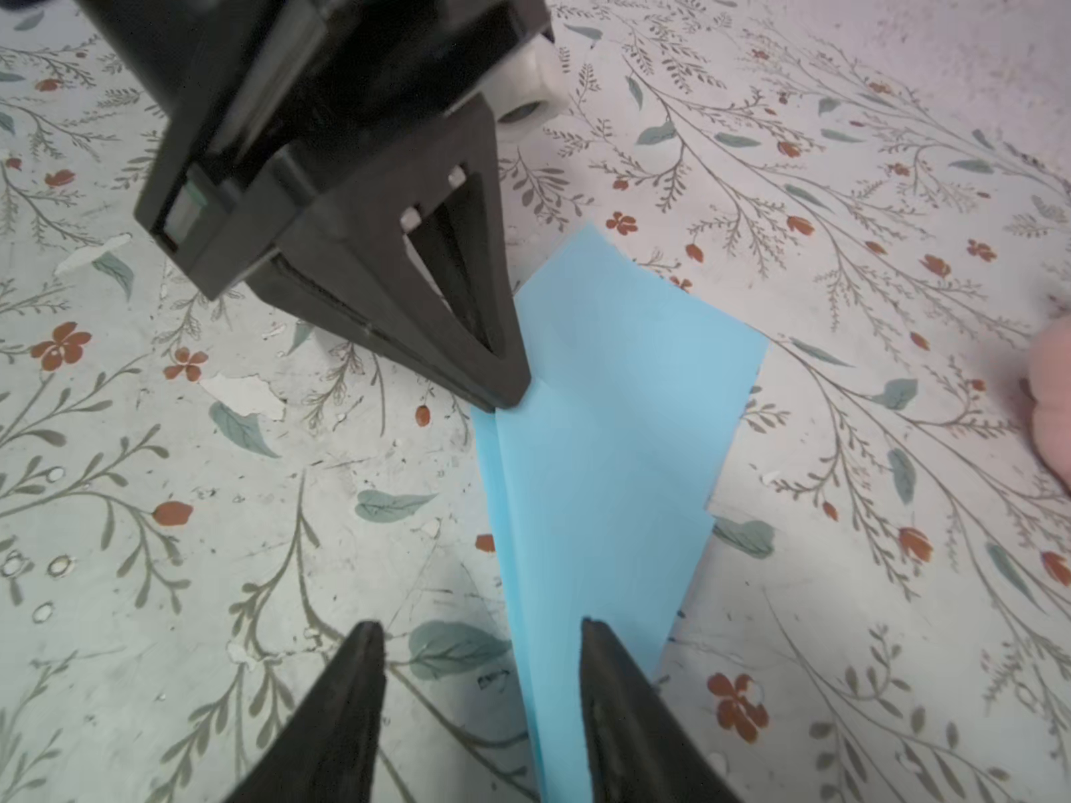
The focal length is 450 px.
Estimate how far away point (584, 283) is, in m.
0.206
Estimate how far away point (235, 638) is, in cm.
12.7
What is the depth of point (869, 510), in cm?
16.8
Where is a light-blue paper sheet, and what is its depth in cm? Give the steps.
Location: (600, 461)
Edges: (484, 483), (697, 563)
Size in the image = sqrt((697 - 484)**2 + (563 - 483)**2) = 228 px
Real size ~ 7.6 cm
Distance = focal length * real size / size in the image = 450 * 7.6 / 228 = 15.0 cm
